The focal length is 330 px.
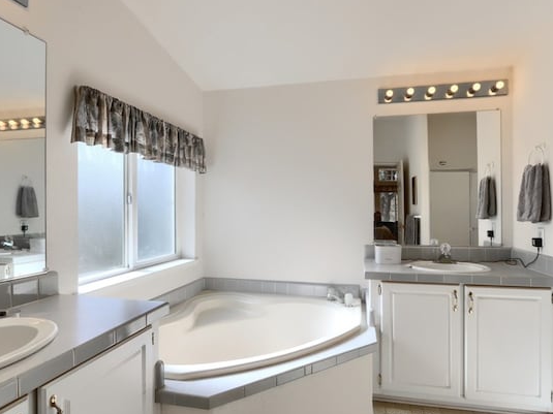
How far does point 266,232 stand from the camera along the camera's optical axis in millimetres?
2978

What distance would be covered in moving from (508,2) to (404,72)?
2.59 feet

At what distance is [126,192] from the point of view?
2.47 m

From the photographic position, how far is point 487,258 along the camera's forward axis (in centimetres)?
253

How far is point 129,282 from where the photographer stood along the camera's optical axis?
7.17 feet

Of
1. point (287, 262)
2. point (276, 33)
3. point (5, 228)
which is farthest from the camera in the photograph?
point (287, 262)

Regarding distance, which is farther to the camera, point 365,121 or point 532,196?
point 365,121

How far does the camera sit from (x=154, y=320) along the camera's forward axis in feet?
4.63

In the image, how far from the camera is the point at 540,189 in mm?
2014

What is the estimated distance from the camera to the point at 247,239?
9.92ft

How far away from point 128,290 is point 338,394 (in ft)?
4.73

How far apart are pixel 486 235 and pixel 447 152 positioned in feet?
2.45

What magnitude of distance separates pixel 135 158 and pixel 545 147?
2.85 m

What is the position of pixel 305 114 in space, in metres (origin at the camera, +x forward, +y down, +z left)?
(2.88, -0.81, -0.26)

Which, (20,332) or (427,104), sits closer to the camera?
(20,332)

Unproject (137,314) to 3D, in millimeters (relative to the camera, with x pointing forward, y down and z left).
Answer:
(1330, 427, 547)

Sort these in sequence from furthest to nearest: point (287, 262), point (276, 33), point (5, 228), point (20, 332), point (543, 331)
1. point (287, 262)
2. point (276, 33)
3. point (543, 331)
4. point (5, 228)
5. point (20, 332)

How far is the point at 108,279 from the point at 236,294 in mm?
1066

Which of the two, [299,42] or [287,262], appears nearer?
[299,42]

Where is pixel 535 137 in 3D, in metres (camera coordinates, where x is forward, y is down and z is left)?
(2.16, -0.47, -1.78)

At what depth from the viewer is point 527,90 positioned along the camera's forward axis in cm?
227

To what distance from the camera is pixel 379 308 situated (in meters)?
2.17

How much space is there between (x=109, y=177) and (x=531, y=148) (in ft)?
9.69
